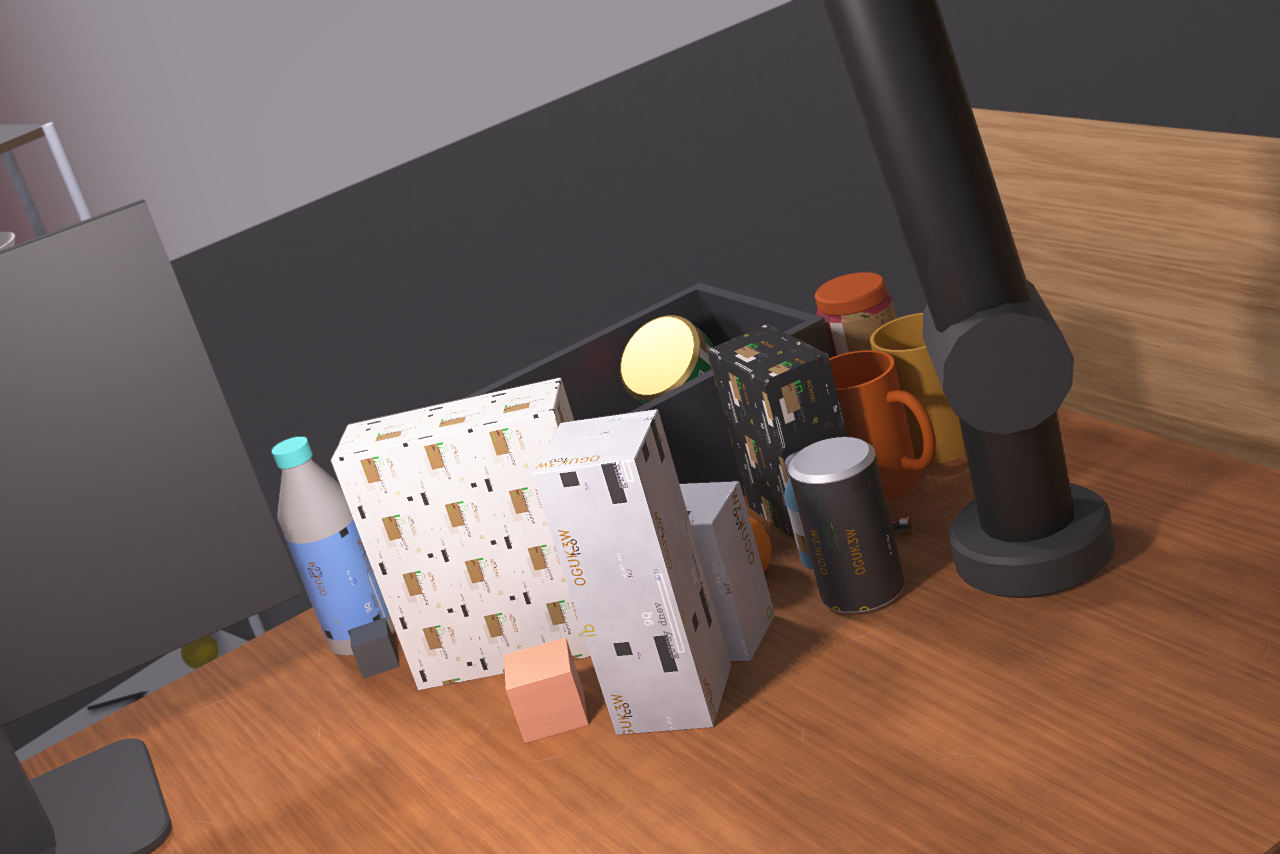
Depth estimate for the box located at (774, 410), please.
A. 0.4 m
B. 0.7 m
C. 0.2 m
D. 1.3 m
D
Give me the range from the camera to the can located at (847, 525).
A. 0.6 m
B. 1.3 m
C. 2.6 m
D. 5.3 m
B
At what distance from the camera does the spot at pixel (684, 698) appear?
A. 1.2 m
B. 2.2 m
C. 7.2 m
D. 4.0 m
A
depth of the spot at pixel (289, 399)
A. 4.3 m
B. 2.0 m
A
Say how far the box located at (774, 410) is from the cube located at (545, 690).
A. 0.3 m
B. 0.2 m
C. 0.6 m
D. 0.1 m
A
Of the two, the cube located at (545, 690) and the spot at pixel (1081, 372), which one is farther back?
A. the spot at pixel (1081, 372)
B. the cube located at (545, 690)
A
